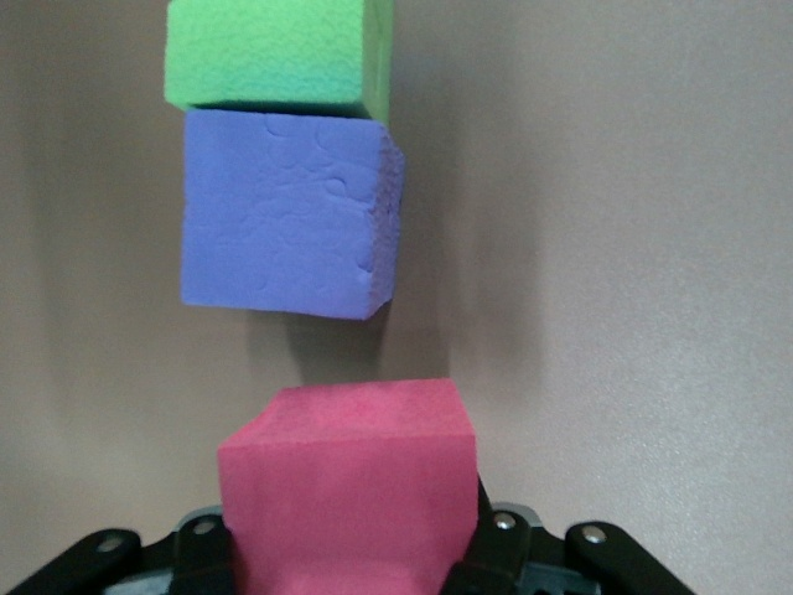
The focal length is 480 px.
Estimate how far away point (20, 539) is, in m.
0.274
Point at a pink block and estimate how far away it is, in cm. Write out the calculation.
Position in the image: (348, 484)
Edges: (222, 496), (476, 485)
Span in pixels = sqrt((476 - 222)^2 + (496 - 485)^2) = 254 px
True span ≈ 6.5 cm
Distance = focal length * true span / span in pixels = 480 * 6.5 / 254 = 12.3 cm
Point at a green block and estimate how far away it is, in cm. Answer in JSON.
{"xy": [293, 56], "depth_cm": 13.7}
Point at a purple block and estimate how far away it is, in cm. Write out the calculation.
Position in the image: (293, 195)
Edges: (284, 310), (296, 115)
Span in pixels = sqrt((296 - 284)^2 + (310 - 115)^2) = 195 px
True span ≈ 5.8 cm
Distance = focal length * true span / span in pixels = 480 * 5.8 / 195 = 14.3 cm
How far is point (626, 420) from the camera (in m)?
0.182
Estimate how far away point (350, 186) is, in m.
0.141
